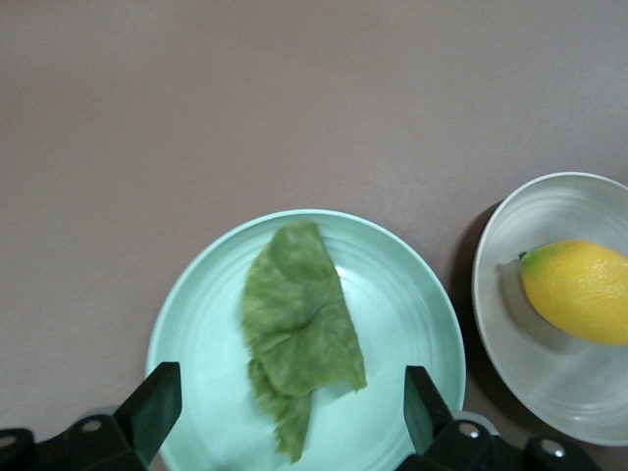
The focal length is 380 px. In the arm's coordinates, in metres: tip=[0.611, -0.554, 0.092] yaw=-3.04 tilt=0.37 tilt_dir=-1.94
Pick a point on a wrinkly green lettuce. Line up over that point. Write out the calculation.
Wrinkly green lettuce: at (297, 326)
Where the gripper would land: (281, 369)
Gap right in the picture ≈ 0.012 m
Gap up in the picture ≈ 0.025 m
Picture right, in the arm's axes = (cos(yaw), sin(yaw)) = (cos(-3.04), sin(-3.04)) = (-0.995, -0.101)
Picture up, in the arm's axes = (-sin(yaw), cos(yaw)) = (0.101, -0.995)
Move = gap right × picture right + gap up × picture up = 0.012 × (-0.995, -0.101) + 0.025 × (0.101, -0.995) = (-0.009, -0.026) m
Goal = tip + move = (0.611, -0.554) + (-0.009, -0.026) = (0.602, -0.580) m
Distance to move = √((-0.009)² + (-0.026)²) = 0.028 m
Lined up before moving (within 0.02 m)? 0.028 ≥ 0.02, so no
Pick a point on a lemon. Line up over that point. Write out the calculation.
Lemon: at (574, 279)
Where the gripper would land: (281, 369)
Gap right in the picture ≈ 0.184 m
Gap up in the picture ≈ 0.050 m
Picture right, in the arm's axes = (cos(yaw), sin(yaw)) = (cos(-3.04), sin(-3.04)) = (-0.995, -0.101)
Picture up, in the arm's axes = (-sin(yaw), cos(yaw)) = (0.101, -0.995)
Move = gap right × picture right + gap up × picture up = 0.184 × (-0.995, -0.101) + 0.050 × (0.101, -0.995) = (-0.178, -0.068) m
Goal = tip + move = (0.611, -0.554) + (-0.178, -0.068) = (0.433, -0.622) m
Distance to move = √((-0.178)² + (-0.068)²) = 0.191 m
Lined up before moving (within 0.02 m)? 0.191 ≥ 0.02, so no
